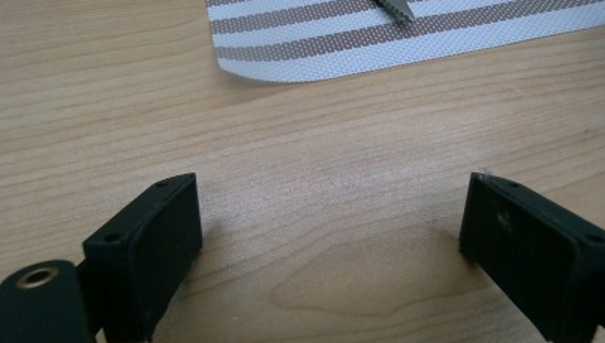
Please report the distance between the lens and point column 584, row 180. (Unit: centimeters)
11.5 centimeters

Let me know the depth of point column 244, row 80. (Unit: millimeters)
136 millimeters

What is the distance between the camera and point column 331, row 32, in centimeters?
14.8 centimeters

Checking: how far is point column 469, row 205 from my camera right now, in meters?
0.088 meters

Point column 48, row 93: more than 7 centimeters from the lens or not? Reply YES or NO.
YES

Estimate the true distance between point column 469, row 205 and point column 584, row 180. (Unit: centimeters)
6.1 centimeters

